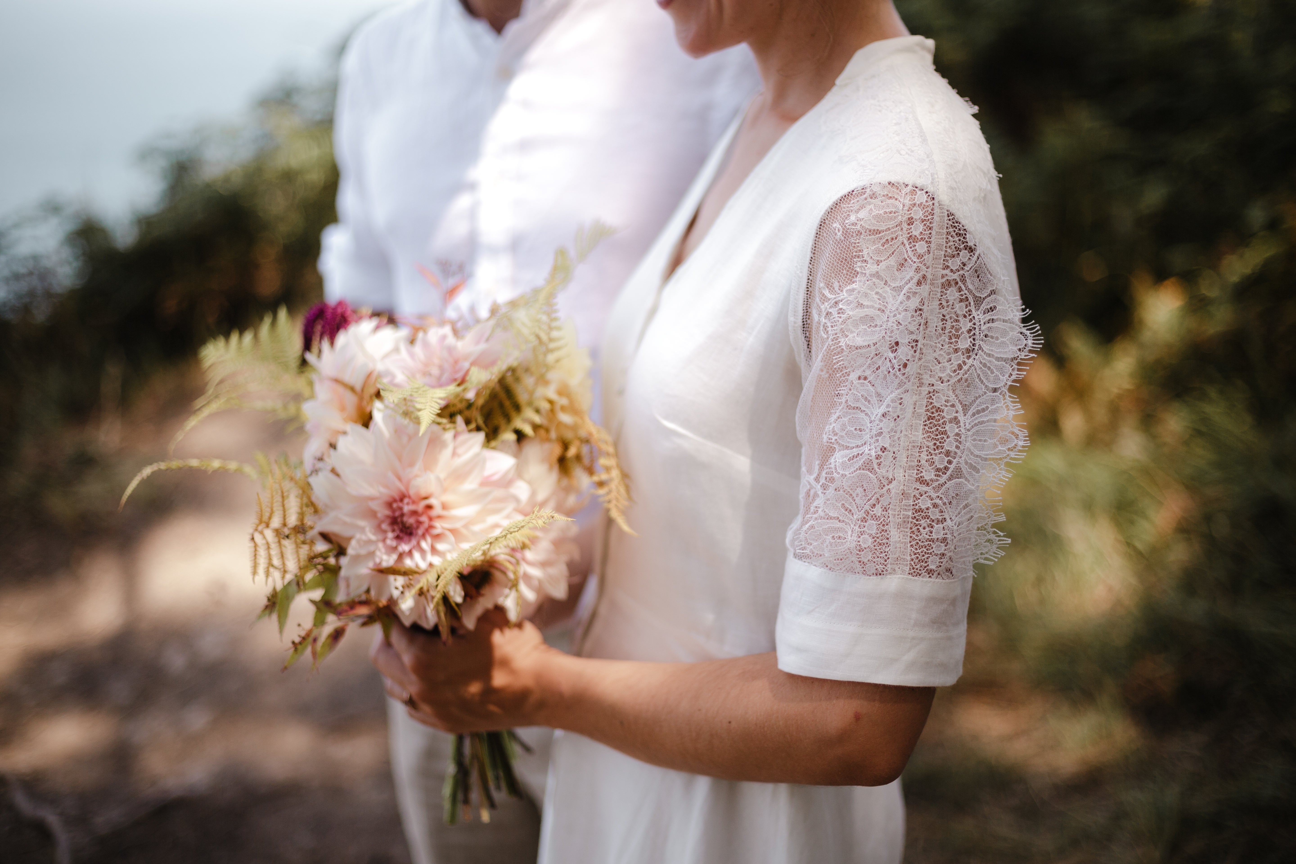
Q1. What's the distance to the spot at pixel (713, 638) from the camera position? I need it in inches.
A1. That's 30.1 in.

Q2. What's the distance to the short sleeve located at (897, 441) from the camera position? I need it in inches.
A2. That's 23.3 in.

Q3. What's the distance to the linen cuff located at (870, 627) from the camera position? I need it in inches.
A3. That's 23.8 in.

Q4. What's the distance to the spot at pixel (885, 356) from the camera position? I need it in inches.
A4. That's 23.2 in.

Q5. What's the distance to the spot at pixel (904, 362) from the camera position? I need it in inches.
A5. That's 23.1 in.

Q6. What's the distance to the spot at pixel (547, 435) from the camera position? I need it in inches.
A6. That's 30.2 in.

